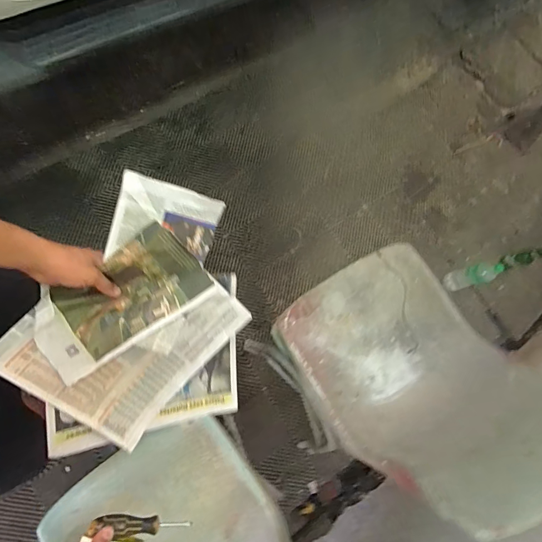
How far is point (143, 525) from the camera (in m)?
0.526
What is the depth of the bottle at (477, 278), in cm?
145.4
